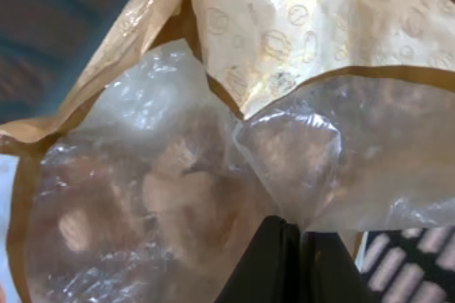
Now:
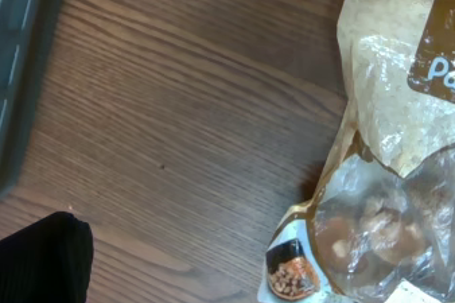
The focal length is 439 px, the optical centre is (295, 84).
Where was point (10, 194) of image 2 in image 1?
out of view
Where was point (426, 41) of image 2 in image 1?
out of view
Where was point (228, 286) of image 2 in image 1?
out of view
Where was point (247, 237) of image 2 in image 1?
out of view
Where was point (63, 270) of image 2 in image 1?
on the gripper
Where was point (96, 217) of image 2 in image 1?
out of view
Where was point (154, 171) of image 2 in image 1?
out of view
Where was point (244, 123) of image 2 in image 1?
out of view
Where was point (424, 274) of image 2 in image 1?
out of view
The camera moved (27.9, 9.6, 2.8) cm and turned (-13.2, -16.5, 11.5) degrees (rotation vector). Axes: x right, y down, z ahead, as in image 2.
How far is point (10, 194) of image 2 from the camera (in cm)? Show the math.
Same point in image 1: out of view, so can't triangulate
Depth ≈ 34.2 cm
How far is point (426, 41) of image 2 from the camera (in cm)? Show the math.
Same point in image 1: out of view, so can't triangulate
Depth ≈ 21.6 cm
